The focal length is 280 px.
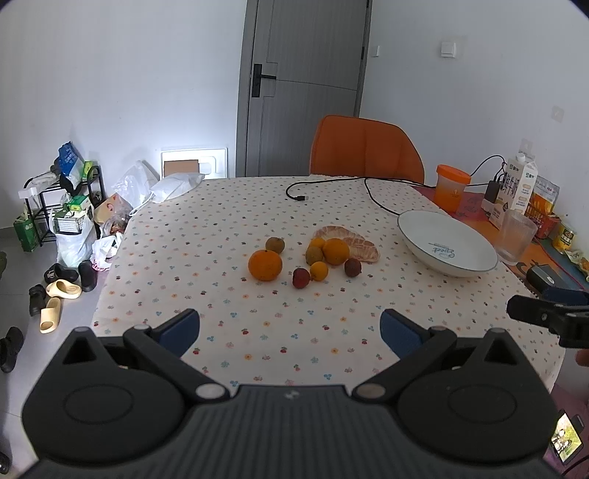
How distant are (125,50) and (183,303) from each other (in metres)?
1.830

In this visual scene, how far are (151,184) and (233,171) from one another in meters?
0.589

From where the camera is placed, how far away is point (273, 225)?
1.569 ft

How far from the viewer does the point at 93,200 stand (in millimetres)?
1484

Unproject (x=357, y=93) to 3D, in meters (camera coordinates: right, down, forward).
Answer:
(0.482, -1.116, 1.747)

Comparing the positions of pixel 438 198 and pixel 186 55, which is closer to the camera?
pixel 438 198

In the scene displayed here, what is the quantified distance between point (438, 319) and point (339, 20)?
6.565ft

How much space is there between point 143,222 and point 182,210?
83 millimetres

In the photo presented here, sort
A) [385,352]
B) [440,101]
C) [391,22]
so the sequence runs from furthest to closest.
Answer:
[391,22] > [440,101] > [385,352]

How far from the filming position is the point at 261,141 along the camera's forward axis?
177.7cm

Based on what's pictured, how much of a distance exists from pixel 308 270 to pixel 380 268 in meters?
0.112

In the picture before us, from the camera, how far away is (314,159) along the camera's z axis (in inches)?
33.55

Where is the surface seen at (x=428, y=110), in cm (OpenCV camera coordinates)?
(71.5, -70.5, 117.6)

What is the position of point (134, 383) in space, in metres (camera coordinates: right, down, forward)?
(-0.040, 0.035, 0.055)

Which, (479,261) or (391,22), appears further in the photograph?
(391,22)

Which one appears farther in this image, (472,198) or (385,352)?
(472,198)

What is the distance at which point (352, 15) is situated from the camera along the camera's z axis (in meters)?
1.398

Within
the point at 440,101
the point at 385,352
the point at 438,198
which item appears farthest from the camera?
the point at 440,101

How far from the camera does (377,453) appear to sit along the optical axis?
3.9cm

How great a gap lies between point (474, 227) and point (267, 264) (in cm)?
56.2

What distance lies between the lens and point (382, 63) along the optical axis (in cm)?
144.7

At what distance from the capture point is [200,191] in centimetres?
58.6

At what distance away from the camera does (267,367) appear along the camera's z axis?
0.800 feet
